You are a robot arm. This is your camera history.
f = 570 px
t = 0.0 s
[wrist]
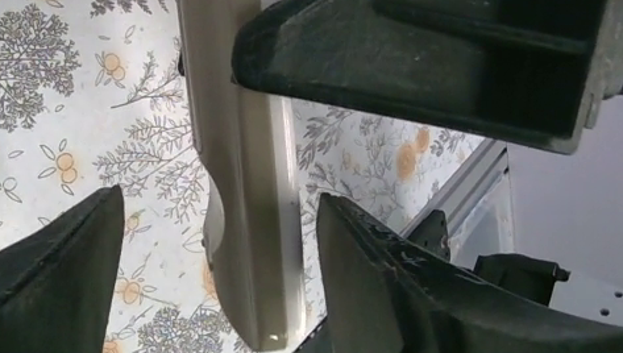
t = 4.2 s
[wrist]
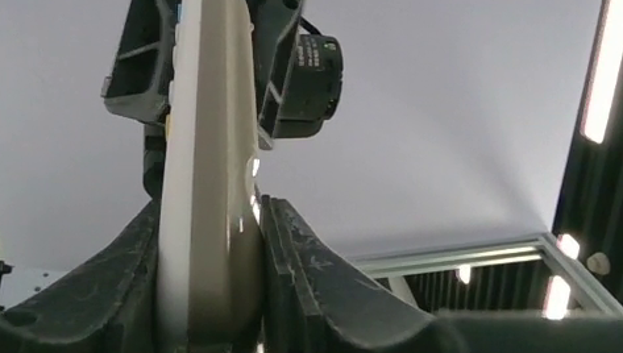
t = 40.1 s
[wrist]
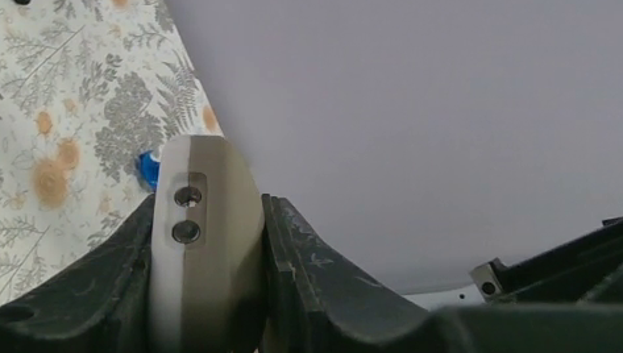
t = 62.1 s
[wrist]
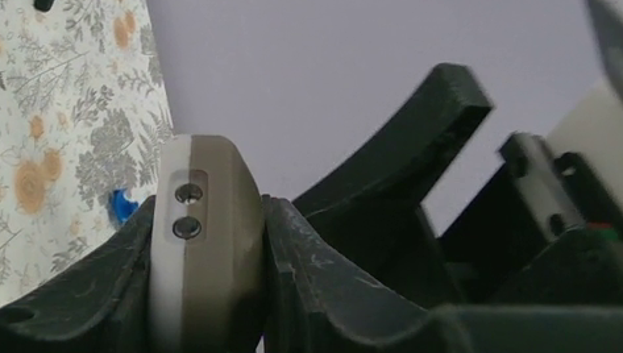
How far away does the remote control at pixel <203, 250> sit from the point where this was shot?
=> 101 mm from the camera.
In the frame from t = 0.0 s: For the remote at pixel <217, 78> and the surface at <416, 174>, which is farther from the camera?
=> The surface at <416, 174> lies farther out.
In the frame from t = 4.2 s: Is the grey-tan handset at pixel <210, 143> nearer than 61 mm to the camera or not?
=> nope
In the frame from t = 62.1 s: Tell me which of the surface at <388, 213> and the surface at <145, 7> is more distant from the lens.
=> I think the surface at <145, 7>.
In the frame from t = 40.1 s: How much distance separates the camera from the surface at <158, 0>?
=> Depth: 745 mm.
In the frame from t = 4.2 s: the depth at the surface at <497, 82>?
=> It's 899 mm away.
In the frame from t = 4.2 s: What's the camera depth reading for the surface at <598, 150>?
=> 2954 mm.
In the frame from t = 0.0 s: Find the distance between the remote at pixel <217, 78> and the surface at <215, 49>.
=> roughly 7 mm
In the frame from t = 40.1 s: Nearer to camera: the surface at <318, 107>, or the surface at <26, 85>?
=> The surface at <26, 85>, I think.
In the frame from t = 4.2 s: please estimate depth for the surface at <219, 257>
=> It's roughly 104 mm from the lens.
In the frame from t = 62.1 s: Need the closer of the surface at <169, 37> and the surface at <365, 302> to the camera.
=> The closer one is the surface at <365, 302>.
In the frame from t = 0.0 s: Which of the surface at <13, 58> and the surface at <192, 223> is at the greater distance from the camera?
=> the surface at <192, 223>
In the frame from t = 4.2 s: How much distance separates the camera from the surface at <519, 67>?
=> Approximately 892 mm.
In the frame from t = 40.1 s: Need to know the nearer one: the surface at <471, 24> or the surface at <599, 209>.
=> Closer: the surface at <471, 24>
